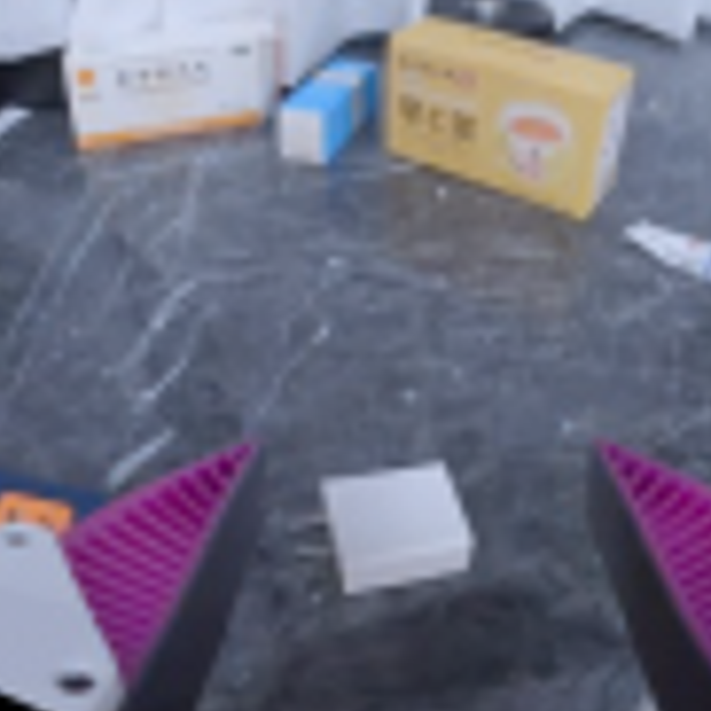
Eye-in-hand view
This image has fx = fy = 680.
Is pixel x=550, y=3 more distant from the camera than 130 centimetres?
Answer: no
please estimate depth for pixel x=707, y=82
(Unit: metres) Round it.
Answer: Looks like 0.66 metres.
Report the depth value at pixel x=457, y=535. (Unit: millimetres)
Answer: About 262 millimetres from the camera.
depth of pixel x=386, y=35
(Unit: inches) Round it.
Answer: It's about 27 inches away.
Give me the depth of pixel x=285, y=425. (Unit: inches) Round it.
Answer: Pixel x=285, y=425 sits about 13 inches away.
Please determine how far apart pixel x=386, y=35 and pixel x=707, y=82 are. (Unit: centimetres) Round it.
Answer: Straight line: 38 centimetres.
